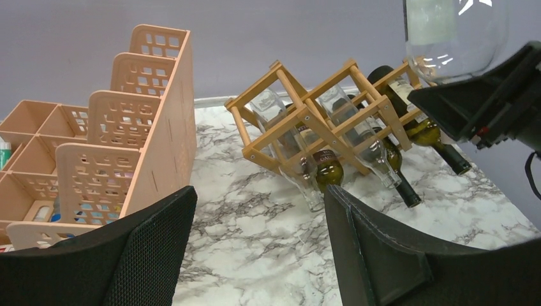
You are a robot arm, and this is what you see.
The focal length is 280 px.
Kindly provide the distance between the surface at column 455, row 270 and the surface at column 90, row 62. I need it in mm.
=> 701 millimetres
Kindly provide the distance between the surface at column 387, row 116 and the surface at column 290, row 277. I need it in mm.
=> 331 millimetres
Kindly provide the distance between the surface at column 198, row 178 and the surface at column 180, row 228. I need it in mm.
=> 468 millimetres
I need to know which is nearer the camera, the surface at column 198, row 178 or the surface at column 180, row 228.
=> the surface at column 180, row 228
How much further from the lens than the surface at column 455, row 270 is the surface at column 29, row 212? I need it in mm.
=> 423 millimetres
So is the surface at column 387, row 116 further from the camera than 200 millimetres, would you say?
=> yes
